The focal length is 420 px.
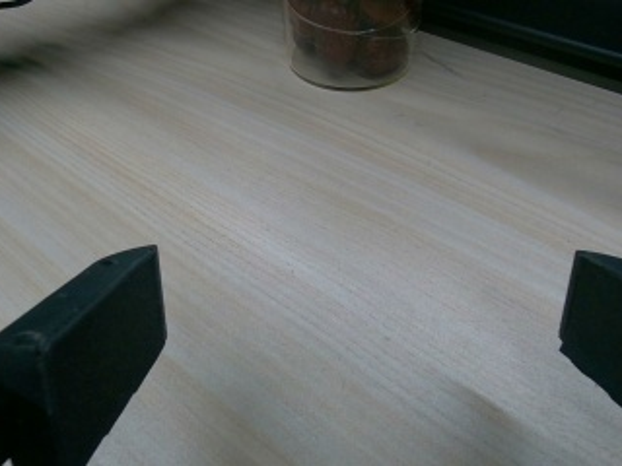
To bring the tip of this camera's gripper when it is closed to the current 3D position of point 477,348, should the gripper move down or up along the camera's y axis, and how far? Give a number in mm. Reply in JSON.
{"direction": "down", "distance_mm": 27}

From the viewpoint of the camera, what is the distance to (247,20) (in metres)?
0.25

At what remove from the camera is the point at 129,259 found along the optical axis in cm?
7.5

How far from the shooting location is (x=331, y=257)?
14.1 centimetres

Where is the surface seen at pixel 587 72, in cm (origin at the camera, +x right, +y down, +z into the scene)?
(13.8, -8.0, 20.5)

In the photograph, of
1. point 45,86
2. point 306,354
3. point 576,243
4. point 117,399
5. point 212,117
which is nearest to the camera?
point 117,399

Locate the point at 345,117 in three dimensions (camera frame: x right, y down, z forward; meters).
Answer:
(0.015, -0.052, 0.189)

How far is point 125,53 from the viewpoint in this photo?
23.3cm

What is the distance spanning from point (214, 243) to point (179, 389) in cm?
5.0

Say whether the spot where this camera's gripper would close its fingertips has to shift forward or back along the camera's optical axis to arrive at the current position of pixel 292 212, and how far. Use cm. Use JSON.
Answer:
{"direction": "forward", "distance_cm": 4.2}

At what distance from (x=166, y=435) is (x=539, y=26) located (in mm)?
240

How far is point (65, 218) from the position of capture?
0.511 ft

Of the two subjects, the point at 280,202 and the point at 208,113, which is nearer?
the point at 280,202

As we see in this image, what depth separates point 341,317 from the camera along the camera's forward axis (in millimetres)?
126

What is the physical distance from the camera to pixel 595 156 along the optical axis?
0.551 feet

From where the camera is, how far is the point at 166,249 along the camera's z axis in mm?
145

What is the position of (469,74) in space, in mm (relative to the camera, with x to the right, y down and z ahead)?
(79, -79, 209)

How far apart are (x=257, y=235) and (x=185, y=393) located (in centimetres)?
5.6

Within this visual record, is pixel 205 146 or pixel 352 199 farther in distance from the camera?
pixel 205 146

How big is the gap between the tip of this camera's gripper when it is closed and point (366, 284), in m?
0.02

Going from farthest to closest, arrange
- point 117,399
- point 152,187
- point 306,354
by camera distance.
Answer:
point 152,187 > point 306,354 > point 117,399

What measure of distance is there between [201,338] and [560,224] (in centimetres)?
12.7

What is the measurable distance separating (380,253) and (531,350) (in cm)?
5.3

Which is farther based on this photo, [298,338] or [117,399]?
[298,338]

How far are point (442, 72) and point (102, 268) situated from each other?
192 mm

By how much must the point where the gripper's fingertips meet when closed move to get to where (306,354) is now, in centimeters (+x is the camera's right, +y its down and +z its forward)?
(-1.3, 2.8, 0.7)

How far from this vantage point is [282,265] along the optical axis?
5.48 inches
